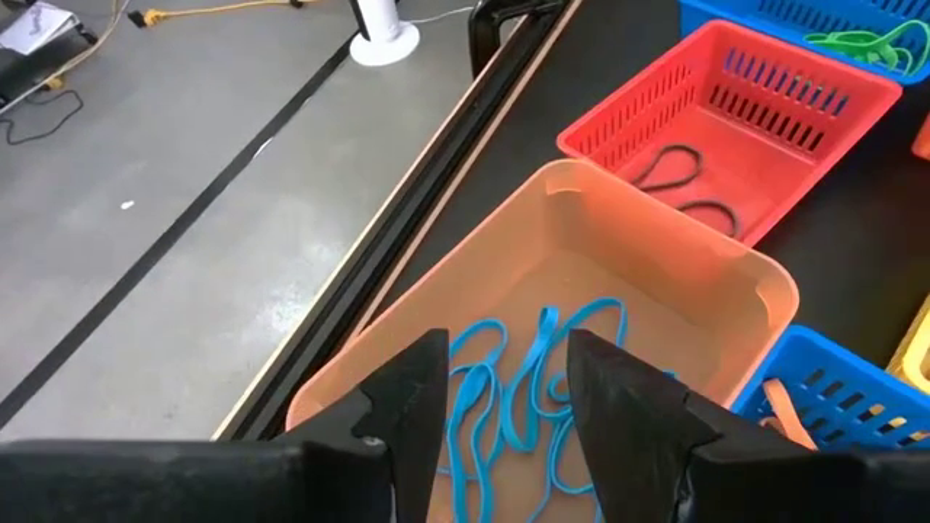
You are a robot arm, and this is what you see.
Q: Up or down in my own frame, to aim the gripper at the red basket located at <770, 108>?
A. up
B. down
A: A
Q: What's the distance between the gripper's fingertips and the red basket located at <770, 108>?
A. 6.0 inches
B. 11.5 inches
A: B
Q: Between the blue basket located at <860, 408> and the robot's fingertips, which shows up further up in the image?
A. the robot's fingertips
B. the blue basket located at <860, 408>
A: A
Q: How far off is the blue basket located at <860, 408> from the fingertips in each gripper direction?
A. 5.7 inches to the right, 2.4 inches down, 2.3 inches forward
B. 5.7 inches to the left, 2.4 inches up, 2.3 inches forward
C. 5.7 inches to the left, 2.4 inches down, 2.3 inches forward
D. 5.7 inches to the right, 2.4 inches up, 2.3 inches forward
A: A
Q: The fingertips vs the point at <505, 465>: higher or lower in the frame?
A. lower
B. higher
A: B
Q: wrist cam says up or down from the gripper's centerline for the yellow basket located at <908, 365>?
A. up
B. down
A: B
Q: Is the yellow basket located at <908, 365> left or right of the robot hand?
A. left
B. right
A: B
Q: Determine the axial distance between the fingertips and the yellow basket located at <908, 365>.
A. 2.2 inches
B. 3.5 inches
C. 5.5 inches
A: A
